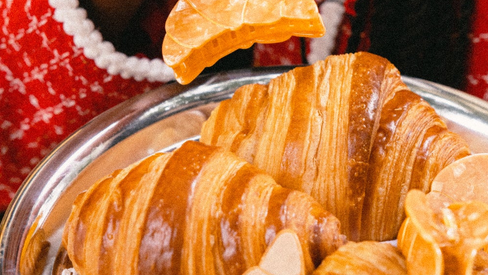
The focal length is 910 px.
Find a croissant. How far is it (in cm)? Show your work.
Position in the image: (185, 232)
Edges: (69, 255), (323, 208)
Apparent size = sqrt((323 - 69)^2 + (255 - 208)^2) = 258 px
True size: about 13.4 cm
Depth = focal length * true size / apparent size = 910 * 13.4 / 258 = 47.3 cm
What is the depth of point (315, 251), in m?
0.480
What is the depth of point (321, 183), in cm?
52.0
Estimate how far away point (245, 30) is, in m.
0.519
